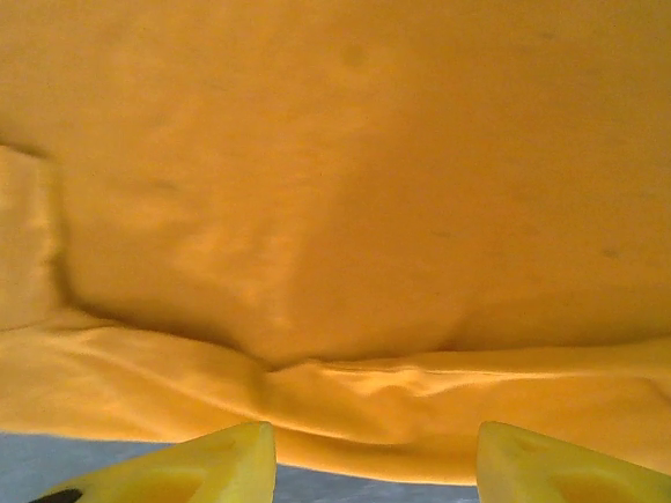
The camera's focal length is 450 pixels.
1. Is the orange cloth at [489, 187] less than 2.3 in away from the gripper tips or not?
No
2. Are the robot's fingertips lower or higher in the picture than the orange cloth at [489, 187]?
Lower
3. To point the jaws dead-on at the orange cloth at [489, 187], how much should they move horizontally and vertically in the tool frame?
Right: 1.6 in and up: 1.1 in
